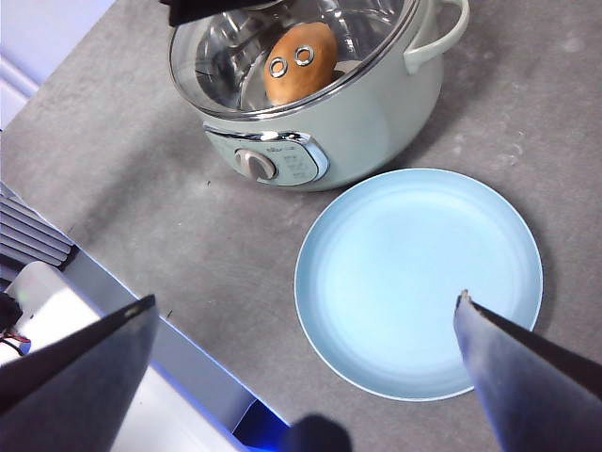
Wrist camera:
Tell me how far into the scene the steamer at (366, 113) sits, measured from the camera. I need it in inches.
13.5 inches

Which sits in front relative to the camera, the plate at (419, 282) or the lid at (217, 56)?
the plate

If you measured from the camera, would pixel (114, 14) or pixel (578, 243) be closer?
pixel (578, 243)

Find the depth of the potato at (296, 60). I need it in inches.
15.1 inches

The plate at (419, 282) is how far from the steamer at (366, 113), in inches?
5.9 inches

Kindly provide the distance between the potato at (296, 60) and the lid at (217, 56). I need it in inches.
4.3 inches

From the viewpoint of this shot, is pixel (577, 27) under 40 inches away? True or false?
true

